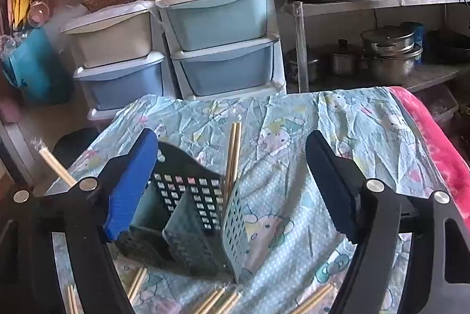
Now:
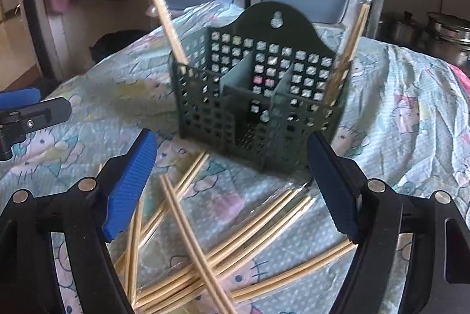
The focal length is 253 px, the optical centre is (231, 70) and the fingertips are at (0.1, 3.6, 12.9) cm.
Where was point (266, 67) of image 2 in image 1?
[169, 191]
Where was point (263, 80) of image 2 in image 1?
[172, 201]
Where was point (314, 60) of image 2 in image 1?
[204, 183]
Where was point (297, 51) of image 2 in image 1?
[187, 178]
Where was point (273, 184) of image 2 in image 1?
[203, 287]
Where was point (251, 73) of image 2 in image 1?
[159, 197]
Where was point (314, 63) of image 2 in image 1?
[205, 185]
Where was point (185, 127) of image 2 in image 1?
[123, 248]
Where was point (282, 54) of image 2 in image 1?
[177, 181]
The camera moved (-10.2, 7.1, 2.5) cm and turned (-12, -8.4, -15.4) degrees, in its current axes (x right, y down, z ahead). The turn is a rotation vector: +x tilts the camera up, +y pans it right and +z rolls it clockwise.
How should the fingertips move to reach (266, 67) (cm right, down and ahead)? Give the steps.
Same point in image 1: (169, 191)
Lens distortion: too large to triangulate
Depth ≈ 28.6 cm
Right of the camera = (x − centre x) × depth ÷ focal length = (266 − 231) × 28.6 ÷ 253 = 4.0 cm
Down from the camera = (y − centre y) × depth ÷ focal length = (67 − 70) × 28.6 ÷ 253 = -0.3 cm
Offset = (right, down, depth) − fingertips = (4.0, -0.3, 28.6) − (0.1, 3.6, 12.9) = (3.9, -3.9, 15.7) cm
If I closed now, would that point be between the fingertips? no
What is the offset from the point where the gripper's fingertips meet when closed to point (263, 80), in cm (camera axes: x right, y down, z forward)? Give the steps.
Same point in image 1: (172, 201)
Lens distortion: too large to triangulate
Depth ≈ 29.5 cm
Right of the camera = (x − centre x) × depth ÷ focal length = (263 − 231) × 29.5 ÷ 253 = 3.7 cm
Down from the camera = (y − centre y) × depth ÷ focal length = (80 − 70) × 29.5 ÷ 253 = 1.2 cm
Offset = (right, down, depth) − fingertips = (3.7, 1.2, 29.5) − (0.1, 3.6, 12.9) = (3.6, -2.4, 16.6) cm
If I closed now, would that point be between the fingertips? no
